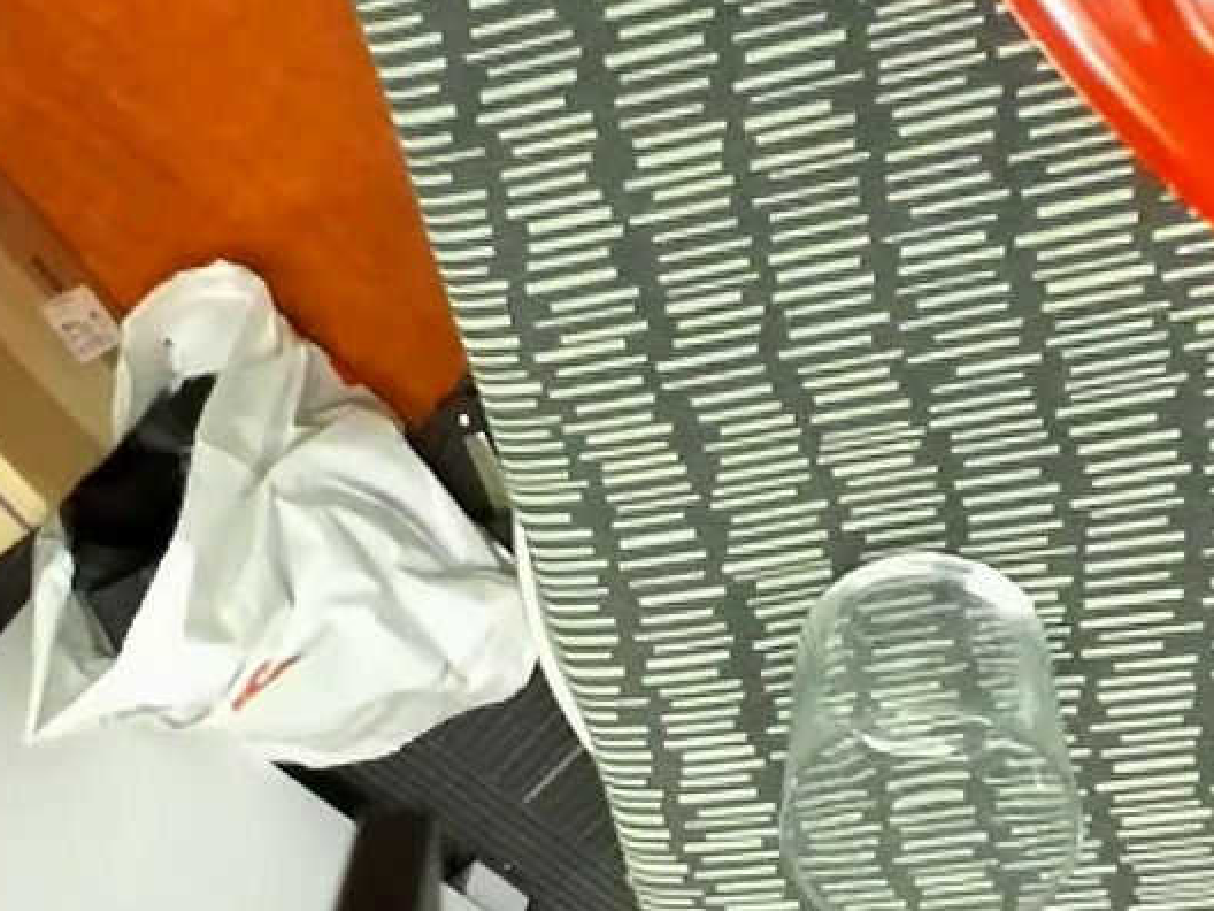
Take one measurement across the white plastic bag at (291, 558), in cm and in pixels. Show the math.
Actual span ≈ 27.6 cm
Edge pixels: (271, 759), (313, 349)
Apparent span = √((313 - 271)² + (759 - 349)²) = 412 px
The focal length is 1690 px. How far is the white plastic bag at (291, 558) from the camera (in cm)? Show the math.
Distance from the camera = focal length × actual span / apparent span = 1690 × 27.6 / 412 = 113.2 cm
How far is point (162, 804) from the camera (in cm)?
113.8
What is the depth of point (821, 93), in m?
0.439
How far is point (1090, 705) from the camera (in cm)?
52.9
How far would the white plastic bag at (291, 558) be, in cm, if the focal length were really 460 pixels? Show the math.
Distance from the camera = focal length × actual span / apparent span = 460 × 27.6 / 412 = 30.8 cm
